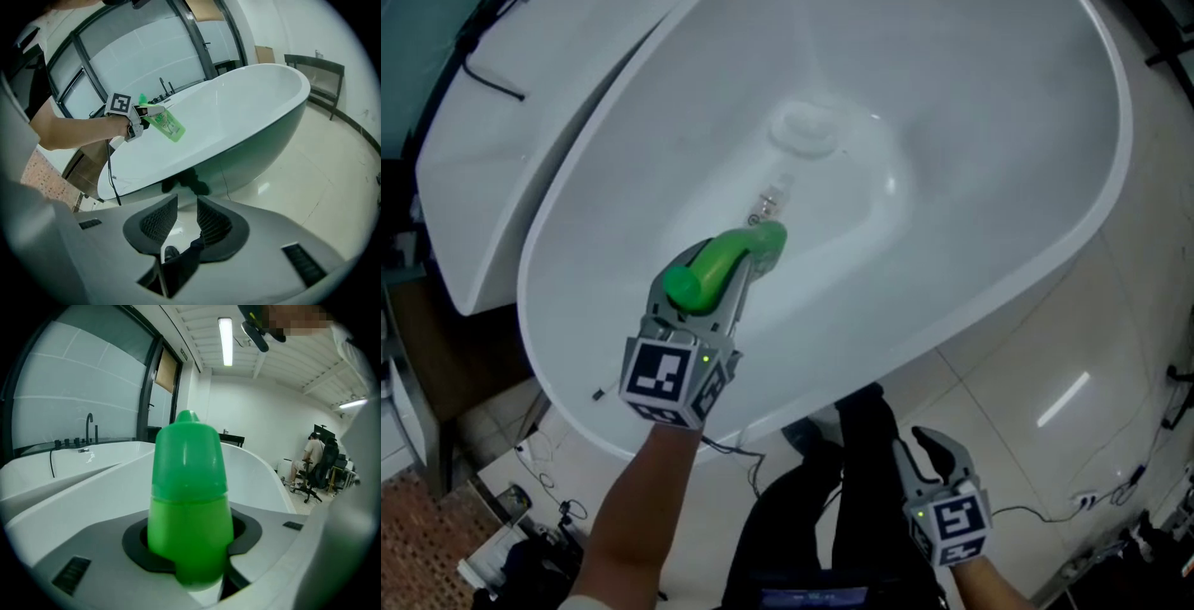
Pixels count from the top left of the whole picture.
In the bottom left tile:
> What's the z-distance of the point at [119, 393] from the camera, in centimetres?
The distance from the camera to the point at [119, 393] is 78.7 cm.
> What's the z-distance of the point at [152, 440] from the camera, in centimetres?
The distance from the camera to the point at [152, 440] is 158.0 cm.
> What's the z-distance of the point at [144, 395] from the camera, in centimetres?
The distance from the camera to the point at [144, 395] is 109.6 cm.
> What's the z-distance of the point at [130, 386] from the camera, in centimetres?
The distance from the camera to the point at [130, 386] is 88.3 cm.
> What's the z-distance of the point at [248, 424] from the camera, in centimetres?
The distance from the camera to the point at [248, 424] is 209.0 cm.
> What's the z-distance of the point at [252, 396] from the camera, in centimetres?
The distance from the camera to the point at [252, 396] is 189.3 cm.
